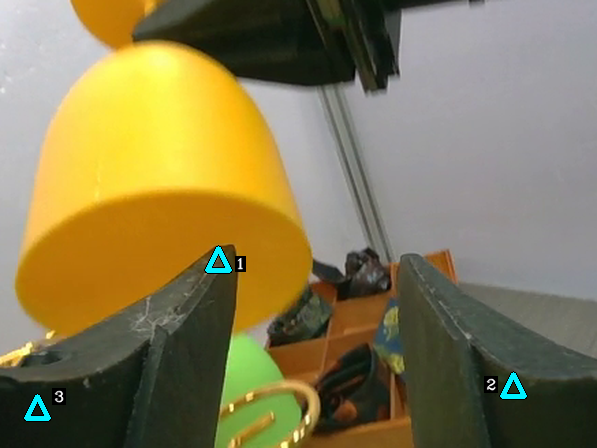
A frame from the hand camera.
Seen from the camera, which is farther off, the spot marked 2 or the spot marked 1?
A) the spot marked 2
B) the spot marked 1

B

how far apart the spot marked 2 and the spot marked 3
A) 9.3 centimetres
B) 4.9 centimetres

B

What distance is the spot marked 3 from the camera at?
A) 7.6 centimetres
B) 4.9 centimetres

B

